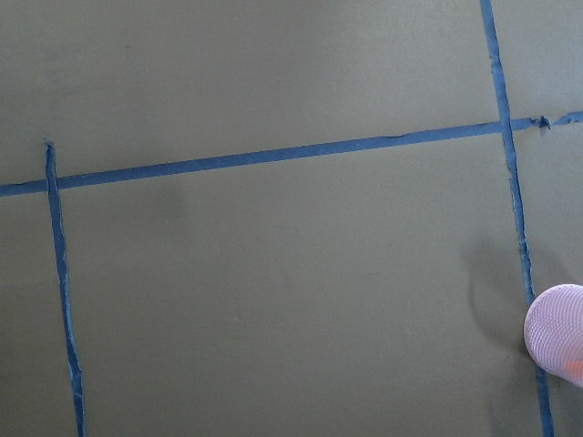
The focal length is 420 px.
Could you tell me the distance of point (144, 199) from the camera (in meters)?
0.367

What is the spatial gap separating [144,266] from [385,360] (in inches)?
8.86

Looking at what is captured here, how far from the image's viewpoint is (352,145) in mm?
375

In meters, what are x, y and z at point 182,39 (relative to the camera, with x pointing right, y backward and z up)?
(-0.096, -0.371, 0.159)

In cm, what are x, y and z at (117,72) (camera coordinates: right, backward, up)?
(-15.2, -36.9, 13.0)

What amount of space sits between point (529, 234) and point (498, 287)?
0.181 ft

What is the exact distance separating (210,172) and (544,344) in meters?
0.315

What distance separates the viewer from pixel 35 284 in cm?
36.1

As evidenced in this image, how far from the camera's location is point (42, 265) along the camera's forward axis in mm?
362

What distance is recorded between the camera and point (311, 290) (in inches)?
14.57

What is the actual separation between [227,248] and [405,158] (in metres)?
0.176

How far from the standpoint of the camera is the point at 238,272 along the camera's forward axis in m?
0.368

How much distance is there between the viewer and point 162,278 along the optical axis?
0.366 meters

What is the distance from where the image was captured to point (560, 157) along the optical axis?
38.2cm

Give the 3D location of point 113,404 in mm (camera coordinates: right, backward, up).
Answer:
(-152, -361, -157)

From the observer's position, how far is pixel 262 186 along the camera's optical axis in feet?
1.218

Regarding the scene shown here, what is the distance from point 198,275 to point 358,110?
0.663 feet

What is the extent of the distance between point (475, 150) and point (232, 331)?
26.8cm
